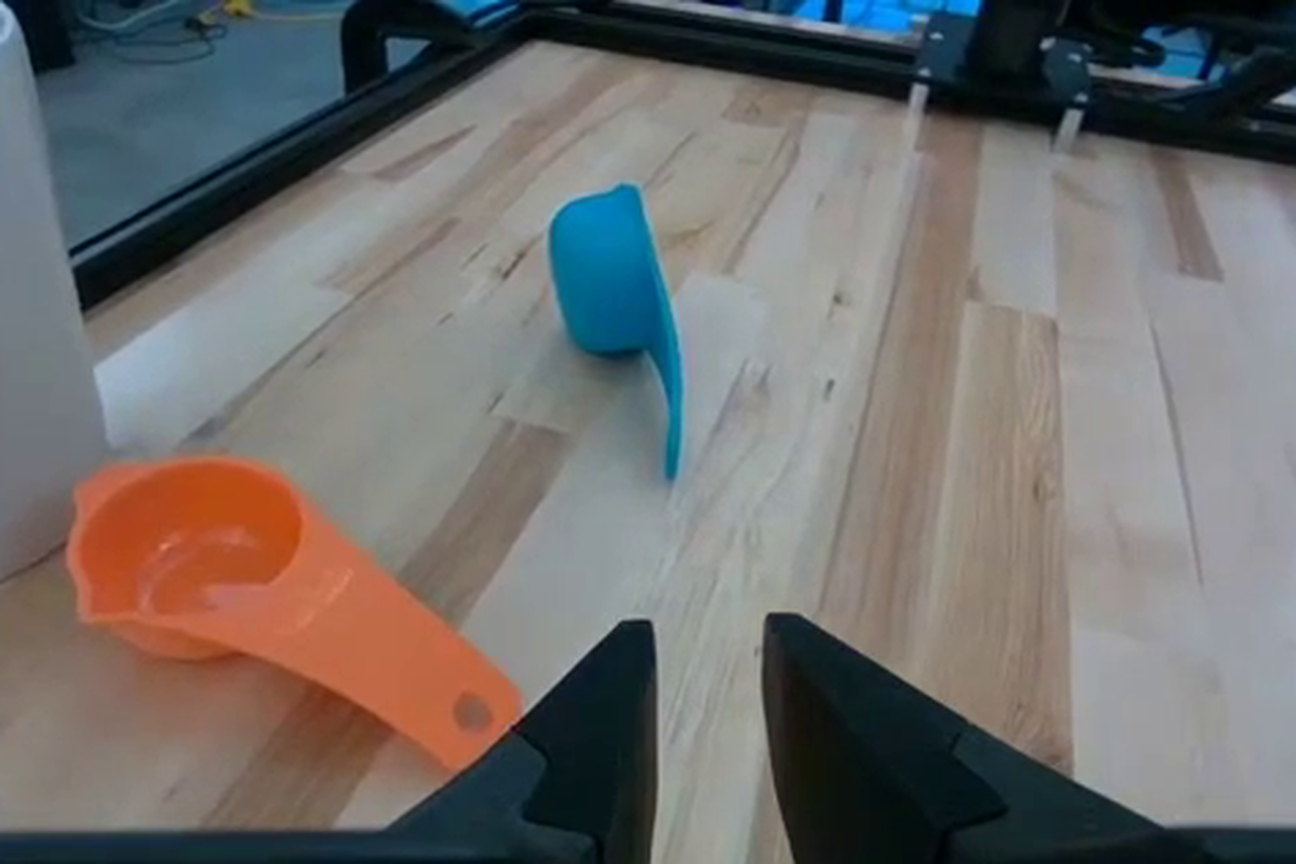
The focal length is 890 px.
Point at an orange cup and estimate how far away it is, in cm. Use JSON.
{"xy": [220, 572], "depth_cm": 26.2}
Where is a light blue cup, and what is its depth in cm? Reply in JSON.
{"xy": [613, 302], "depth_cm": 34.4}
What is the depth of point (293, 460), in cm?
31.5
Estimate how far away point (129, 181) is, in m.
2.353
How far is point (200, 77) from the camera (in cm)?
298.2
